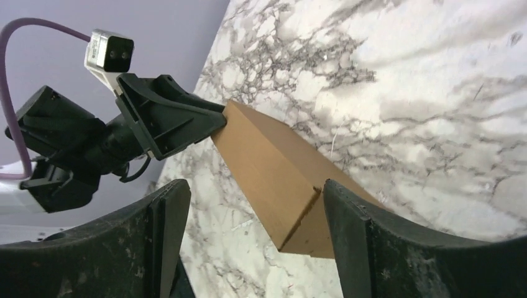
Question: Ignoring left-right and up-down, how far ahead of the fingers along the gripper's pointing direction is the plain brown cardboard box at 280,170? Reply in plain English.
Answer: The axial distance from the jaws to the plain brown cardboard box at 280,170 is 3.4 centimetres.

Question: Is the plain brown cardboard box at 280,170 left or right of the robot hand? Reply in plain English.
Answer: To grasp the plain brown cardboard box at 280,170, the jaws have to slide right.

